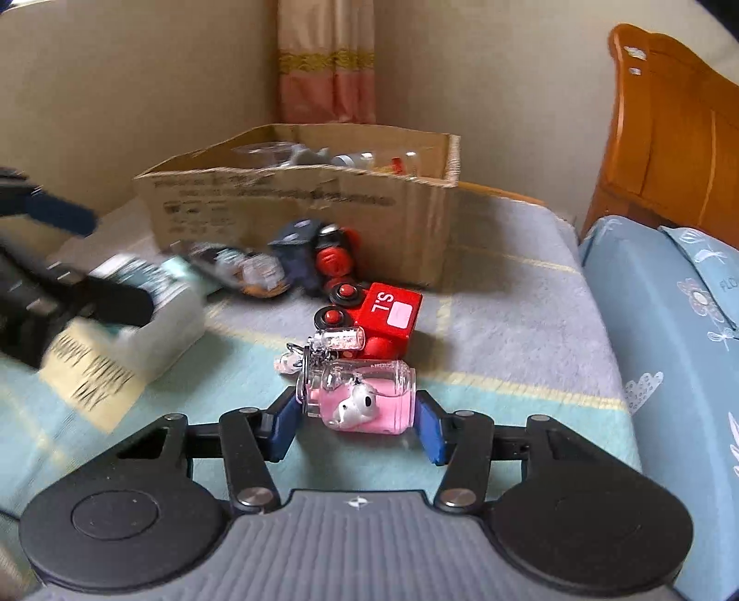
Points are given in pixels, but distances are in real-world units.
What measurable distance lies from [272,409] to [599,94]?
3.819ft

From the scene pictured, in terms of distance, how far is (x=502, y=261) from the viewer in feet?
0.906

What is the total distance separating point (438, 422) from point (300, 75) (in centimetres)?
82.4

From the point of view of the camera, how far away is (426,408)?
11.7 centimetres

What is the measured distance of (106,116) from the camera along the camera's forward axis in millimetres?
345

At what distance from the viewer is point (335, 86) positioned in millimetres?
672

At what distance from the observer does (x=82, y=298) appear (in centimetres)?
9.1

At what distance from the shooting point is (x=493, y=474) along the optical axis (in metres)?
0.129

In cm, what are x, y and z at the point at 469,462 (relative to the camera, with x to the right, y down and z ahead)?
(2.5, 3.3, 6.9)

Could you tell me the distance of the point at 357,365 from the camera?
0.139 metres

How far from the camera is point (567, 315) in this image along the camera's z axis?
22.2 centimetres

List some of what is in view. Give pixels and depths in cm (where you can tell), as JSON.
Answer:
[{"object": "small clear jar keychain", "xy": [364, 397]}, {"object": "tiny glitter vial", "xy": [342, 338], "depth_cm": 14.8}, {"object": "red toy train car", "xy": [388, 314], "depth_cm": 15.9}]

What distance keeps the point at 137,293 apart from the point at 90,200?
430 mm

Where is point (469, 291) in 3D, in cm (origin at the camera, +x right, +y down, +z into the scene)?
(8.1, -1.8, 24.0)

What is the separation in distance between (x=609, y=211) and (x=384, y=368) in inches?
37.80

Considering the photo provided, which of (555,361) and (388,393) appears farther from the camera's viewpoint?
(555,361)

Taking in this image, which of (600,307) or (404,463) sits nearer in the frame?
(404,463)

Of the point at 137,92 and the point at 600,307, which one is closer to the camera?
the point at 137,92
